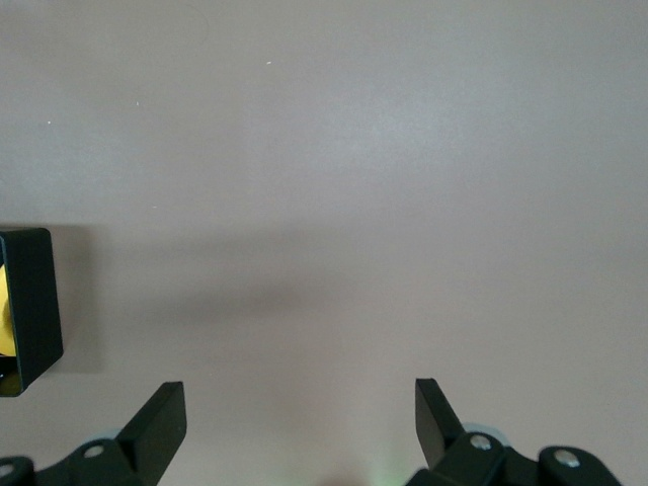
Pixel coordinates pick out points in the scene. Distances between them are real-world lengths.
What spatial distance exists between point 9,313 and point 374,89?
0.620 metres

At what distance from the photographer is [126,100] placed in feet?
1.912

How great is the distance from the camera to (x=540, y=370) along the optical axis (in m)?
0.641

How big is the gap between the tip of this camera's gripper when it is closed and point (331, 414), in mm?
551

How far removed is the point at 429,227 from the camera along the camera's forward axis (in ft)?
1.985

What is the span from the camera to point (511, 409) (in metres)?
0.654

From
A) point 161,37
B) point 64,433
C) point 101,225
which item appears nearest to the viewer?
point 161,37

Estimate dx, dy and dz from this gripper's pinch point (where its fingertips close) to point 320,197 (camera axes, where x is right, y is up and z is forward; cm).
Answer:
(0.1, 13.1, 43.7)

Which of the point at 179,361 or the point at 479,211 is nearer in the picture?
the point at 479,211

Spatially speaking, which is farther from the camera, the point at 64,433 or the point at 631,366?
the point at 64,433

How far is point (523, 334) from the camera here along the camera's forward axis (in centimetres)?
63.1

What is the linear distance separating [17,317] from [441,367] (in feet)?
2.099

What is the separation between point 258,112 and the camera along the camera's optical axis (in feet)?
1.907

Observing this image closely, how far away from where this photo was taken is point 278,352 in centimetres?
64.7

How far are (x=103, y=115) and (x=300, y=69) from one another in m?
0.305

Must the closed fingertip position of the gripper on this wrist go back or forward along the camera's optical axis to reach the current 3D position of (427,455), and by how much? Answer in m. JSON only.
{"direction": "back", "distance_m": 0.025}

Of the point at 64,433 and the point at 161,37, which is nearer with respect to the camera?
the point at 161,37

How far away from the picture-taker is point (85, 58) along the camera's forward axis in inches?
22.58

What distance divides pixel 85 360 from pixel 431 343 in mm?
582

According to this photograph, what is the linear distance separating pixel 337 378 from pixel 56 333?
0.466 m

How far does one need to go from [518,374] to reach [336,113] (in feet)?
1.679

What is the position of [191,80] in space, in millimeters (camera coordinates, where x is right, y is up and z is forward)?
(-199, 243, 575)

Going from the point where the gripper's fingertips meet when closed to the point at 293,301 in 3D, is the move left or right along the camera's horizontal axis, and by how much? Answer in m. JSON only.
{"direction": "left", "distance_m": 0.043}

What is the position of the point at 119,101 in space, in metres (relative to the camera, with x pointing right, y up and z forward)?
(-0.310, 0.215, 0.583)

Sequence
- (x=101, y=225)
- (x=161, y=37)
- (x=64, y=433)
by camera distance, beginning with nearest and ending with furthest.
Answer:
(x=161, y=37), (x=101, y=225), (x=64, y=433)

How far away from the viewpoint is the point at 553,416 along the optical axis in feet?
2.146

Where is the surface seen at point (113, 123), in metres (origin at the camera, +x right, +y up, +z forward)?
(-0.322, 0.184, 0.589)
